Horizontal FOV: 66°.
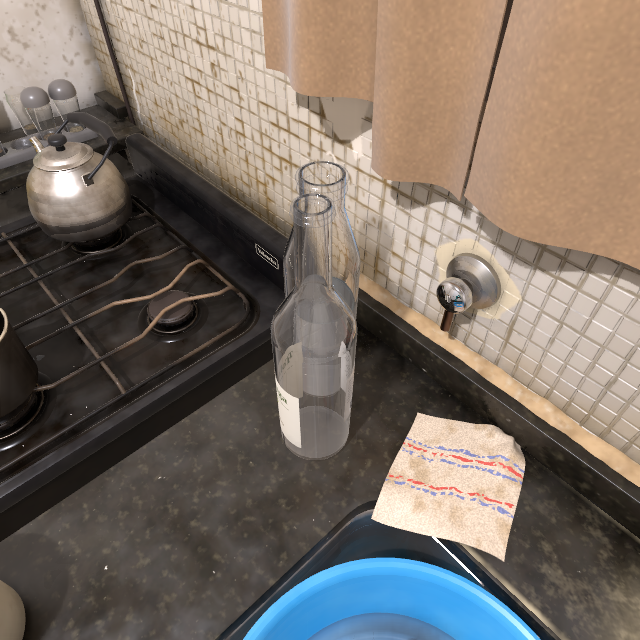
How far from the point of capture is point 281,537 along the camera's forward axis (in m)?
0.490

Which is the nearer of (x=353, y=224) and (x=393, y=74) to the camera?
(x=393, y=74)

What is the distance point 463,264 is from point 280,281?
0.310 metres

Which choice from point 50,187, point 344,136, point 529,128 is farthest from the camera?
point 50,187

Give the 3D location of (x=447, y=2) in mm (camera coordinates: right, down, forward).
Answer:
(93, -231, 356)

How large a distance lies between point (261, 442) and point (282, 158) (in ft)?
1.259

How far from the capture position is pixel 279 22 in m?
0.472

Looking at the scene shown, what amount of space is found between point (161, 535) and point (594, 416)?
452mm

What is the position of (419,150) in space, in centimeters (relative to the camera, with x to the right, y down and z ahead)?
(8.9, -15.2, 43.8)

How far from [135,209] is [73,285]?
218 mm

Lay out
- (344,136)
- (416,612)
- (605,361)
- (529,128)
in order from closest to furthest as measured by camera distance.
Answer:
(529,128)
(605,361)
(416,612)
(344,136)

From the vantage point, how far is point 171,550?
1.580 feet

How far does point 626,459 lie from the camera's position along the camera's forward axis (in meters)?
0.487

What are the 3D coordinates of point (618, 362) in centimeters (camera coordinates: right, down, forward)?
(26.9, 3.8, 44.2)

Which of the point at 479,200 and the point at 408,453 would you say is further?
the point at 408,453

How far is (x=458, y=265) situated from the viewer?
0.516 m

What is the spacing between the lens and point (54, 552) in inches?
18.90

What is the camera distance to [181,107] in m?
0.826

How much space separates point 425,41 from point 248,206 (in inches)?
19.41

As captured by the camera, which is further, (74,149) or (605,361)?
(74,149)

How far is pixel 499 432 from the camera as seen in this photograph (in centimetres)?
56.1

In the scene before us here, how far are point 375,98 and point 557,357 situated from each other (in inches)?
12.06

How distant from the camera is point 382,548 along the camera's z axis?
1.940 ft
